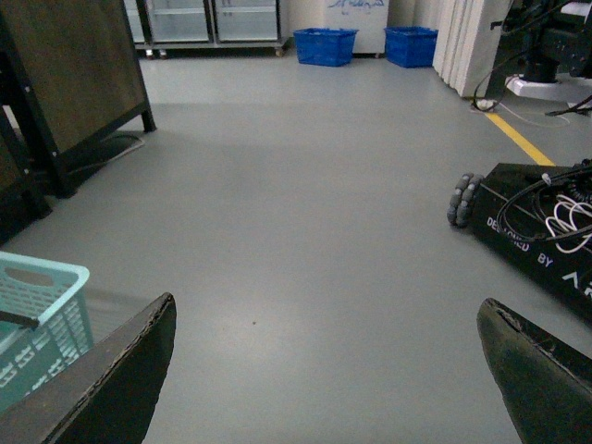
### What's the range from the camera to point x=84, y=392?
Maybe 0.064 meters.

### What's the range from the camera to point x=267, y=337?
Maybe 0.731 meters.

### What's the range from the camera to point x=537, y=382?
Maybe 0.078 meters.

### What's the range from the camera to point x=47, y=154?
Maybe 1.184 meters.

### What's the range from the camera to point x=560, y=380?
Maybe 0.072 meters.

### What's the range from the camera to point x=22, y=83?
Maybe 1.071 meters.

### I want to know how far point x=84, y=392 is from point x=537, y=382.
Roughly 0.090 meters in a straight line.

